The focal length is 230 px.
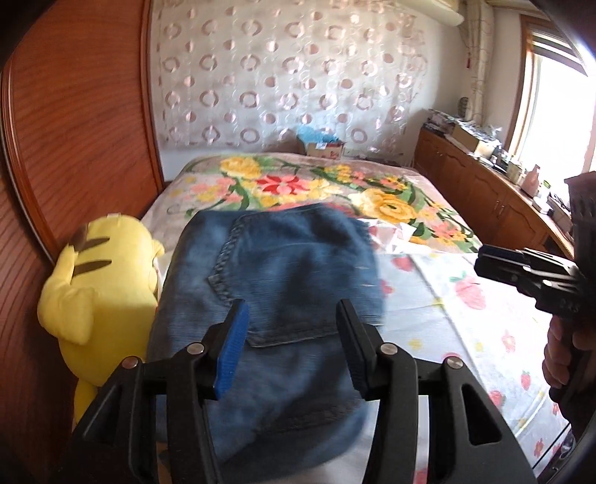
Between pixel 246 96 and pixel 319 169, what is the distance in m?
0.985

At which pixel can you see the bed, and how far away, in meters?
(428, 327), 0.238 meters

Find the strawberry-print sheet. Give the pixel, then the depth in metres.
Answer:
[465, 297], 0.272 metres

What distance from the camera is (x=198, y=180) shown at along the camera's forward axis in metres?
0.944

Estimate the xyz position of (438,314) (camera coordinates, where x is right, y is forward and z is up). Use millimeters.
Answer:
(194, 251, -84)

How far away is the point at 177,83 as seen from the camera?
129.8 centimetres

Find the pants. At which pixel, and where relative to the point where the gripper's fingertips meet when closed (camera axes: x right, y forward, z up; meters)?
(276, 282), offset (-0.013, 0.073, 0.006)

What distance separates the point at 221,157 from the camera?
3.702 feet

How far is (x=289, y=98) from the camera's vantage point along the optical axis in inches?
60.94

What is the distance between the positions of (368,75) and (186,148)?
65.65 inches

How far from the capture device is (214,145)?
1730mm

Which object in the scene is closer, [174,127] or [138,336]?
[138,336]

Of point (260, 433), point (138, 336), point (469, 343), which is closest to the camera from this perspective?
point (260, 433)

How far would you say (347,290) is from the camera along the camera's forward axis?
19.7 centimetres

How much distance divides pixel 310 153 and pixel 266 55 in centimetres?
88.5

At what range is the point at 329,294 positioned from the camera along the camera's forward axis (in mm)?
196

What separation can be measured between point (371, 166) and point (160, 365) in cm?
143.8

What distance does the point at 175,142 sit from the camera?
5.396 ft

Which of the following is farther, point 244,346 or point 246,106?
point 246,106

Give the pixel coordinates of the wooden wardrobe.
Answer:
[74,130]

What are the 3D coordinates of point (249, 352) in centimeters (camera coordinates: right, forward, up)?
(-3.3, 16.9, -8.1)
